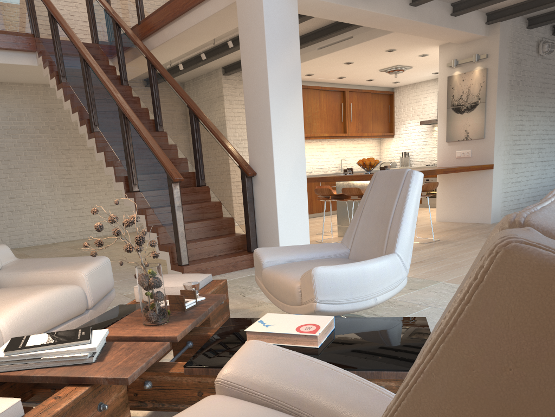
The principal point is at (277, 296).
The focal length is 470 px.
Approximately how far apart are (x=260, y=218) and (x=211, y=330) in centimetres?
317

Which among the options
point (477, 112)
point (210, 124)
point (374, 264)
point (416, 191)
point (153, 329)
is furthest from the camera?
point (477, 112)

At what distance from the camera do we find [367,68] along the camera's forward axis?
898 centimetres

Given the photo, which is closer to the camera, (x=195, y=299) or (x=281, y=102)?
(x=195, y=299)

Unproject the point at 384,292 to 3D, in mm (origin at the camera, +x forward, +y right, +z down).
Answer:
(2726, 618, -25)

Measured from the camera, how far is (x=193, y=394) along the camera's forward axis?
6.12 feet

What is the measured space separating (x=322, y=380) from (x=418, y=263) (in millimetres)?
4030

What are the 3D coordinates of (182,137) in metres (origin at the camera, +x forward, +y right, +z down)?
(6.17, -1.23, -2.08)

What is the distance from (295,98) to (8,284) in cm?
331

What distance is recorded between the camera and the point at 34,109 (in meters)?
8.59

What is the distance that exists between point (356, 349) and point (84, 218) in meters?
8.82

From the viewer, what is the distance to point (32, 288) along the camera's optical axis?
9.76 ft

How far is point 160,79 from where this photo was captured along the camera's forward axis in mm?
6298

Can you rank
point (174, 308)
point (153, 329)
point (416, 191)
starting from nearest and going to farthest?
point (153, 329) → point (174, 308) → point (416, 191)

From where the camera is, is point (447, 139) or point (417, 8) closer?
point (417, 8)

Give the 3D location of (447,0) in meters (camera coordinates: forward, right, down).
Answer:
(6.18, 2.23, -3.87)

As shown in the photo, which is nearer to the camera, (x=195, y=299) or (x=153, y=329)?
(x=153, y=329)

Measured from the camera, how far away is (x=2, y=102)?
827 centimetres

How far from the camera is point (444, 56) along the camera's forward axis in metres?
7.57

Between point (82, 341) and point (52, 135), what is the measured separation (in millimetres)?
8429

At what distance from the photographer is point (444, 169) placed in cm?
653

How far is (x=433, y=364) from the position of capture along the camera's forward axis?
0.38m

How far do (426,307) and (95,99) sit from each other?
4861 mm
